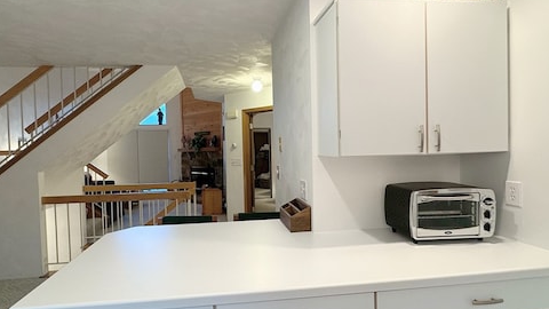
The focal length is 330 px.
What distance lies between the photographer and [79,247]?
487 centimetres

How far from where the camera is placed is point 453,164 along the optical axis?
213 centimetres

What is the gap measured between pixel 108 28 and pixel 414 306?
269 cm

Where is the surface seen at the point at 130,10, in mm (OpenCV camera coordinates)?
(-992, -988, 2209)

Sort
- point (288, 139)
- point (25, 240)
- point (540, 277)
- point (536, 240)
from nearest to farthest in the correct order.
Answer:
point (540, 277), point (536, 240), point (288, 139), point (25, 240)

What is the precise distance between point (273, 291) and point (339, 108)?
89 centimetres

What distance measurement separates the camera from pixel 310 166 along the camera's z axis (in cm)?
198

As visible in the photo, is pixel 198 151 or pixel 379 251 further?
pixel 198 151

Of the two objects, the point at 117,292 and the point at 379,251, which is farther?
the point at 379,251

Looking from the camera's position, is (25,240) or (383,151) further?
(25,240)

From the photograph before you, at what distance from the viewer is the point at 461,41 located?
170cm

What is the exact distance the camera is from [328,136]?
174cm

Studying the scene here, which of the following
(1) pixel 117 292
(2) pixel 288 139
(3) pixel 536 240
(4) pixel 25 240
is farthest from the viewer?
(4) pixel 25 240

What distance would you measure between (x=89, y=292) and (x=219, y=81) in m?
3.93

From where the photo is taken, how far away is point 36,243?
140 inches

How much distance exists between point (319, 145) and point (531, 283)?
3.52 ft

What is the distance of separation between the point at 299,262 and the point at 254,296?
0.35 meters

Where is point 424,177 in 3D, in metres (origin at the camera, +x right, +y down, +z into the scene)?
(0.91, 0.14, 2.09)

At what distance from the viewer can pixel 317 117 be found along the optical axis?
75.3 inches

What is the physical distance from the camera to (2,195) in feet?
11.3

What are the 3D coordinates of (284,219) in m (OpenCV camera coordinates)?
(0.06, 0.41, 2.12)

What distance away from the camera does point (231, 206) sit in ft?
19.2

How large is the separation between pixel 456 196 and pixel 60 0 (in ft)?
8.47
